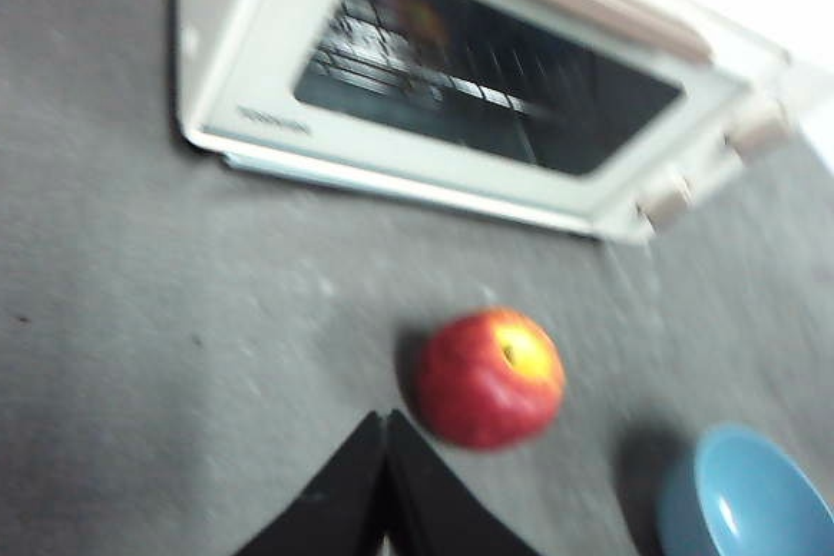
(1) Is the blue bowl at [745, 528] on the gripper's right or left side?
Solution: Right.
(2) hmm, the apple... left of my hand or right?
Solution: Right.
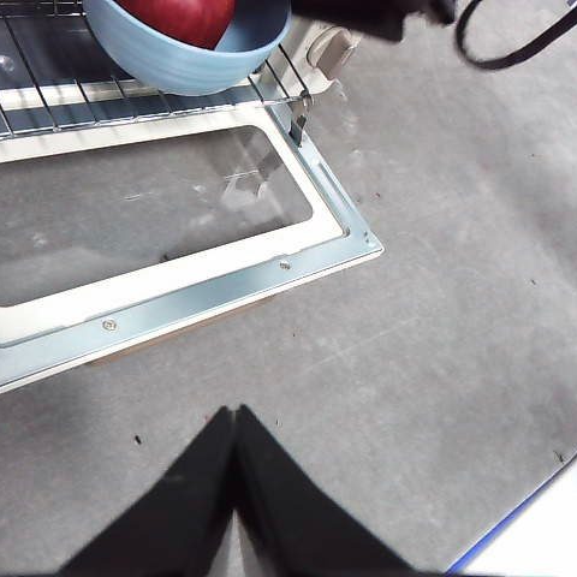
(3) Is the blue bowl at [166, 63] on the gripper's right or left side?
Solution: Left.
(4) hmm, the apple... left of my hand or right?
Solution: Left.
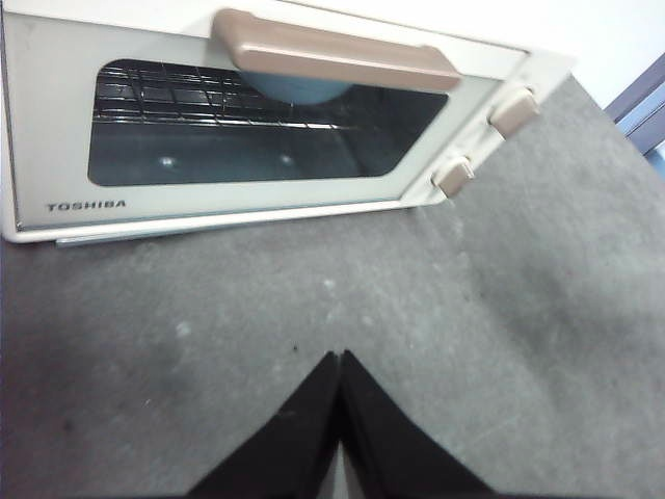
(5) Is the handle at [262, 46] on the gripper's right or left side?
Solution: Left.
